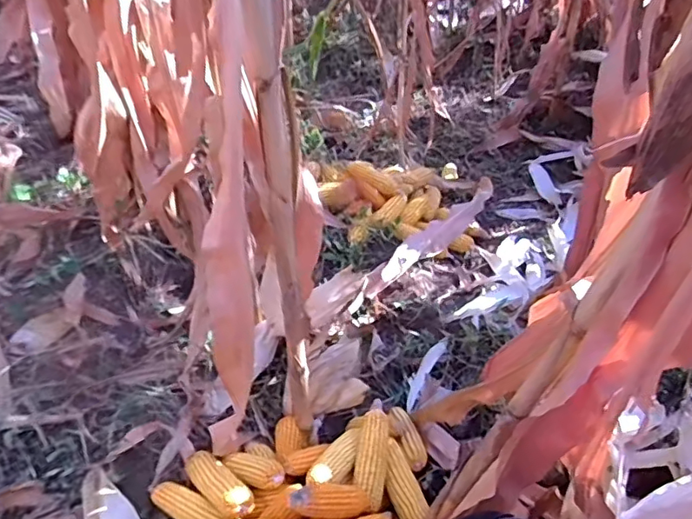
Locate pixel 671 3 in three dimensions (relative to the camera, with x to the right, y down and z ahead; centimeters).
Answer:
(17.6, -13.8, 28.9)

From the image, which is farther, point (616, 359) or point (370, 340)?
point (370, 340)

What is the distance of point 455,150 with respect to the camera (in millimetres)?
2106

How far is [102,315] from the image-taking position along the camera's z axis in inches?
54.78

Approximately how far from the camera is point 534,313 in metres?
0.656

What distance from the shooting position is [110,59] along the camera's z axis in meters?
1.133

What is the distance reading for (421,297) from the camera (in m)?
1.330

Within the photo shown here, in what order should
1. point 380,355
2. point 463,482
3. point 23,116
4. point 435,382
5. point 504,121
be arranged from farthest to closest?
point 23,116, point 504,121, point 380,355, point 435,382, point 463,482

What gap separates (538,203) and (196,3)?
144.0 centimetres

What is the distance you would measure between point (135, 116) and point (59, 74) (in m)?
0.744

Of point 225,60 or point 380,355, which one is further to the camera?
point 380,355

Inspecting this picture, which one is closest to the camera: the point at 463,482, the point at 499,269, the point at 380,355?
the point at 463,482

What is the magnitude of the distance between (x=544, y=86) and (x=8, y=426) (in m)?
1.951

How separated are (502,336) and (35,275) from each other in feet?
3.834

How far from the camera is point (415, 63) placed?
5.659 ft

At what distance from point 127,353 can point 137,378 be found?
0.255 feet

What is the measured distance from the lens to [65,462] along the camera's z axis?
1145 mm

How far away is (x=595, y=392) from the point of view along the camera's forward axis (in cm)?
46.2

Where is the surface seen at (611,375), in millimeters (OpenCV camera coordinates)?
(229, 100, 455)

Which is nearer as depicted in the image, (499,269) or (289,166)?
(289,166)

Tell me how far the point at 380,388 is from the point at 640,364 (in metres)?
0.800

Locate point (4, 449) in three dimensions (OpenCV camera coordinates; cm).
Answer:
(-65.9, 37.5, 117.0)

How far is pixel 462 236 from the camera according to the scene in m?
1.552
